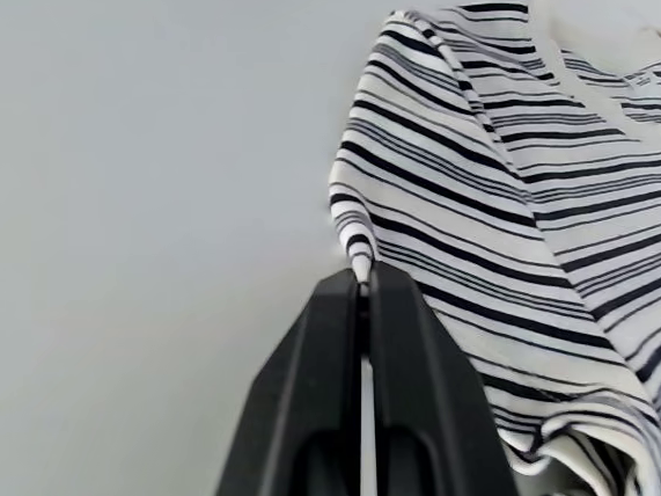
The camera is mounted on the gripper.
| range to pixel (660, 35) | 10.6 inches |
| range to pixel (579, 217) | 6.4 inches |
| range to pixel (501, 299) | 5.2 inches |
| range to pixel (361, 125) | 5.8 inches |
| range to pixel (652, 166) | 7.5 inches |
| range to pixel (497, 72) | 7.3 inches |
